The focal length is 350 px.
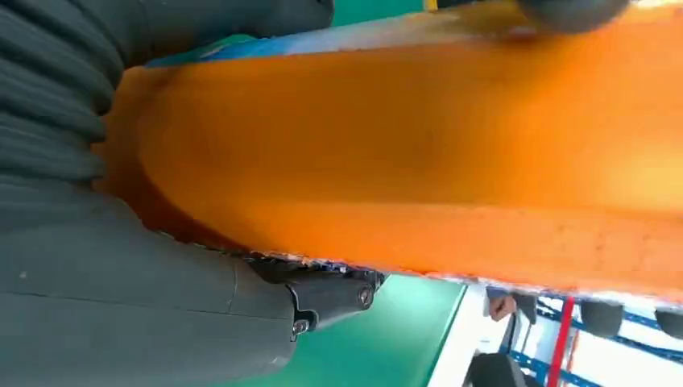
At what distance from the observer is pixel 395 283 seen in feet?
1.656

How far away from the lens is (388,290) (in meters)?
0.491
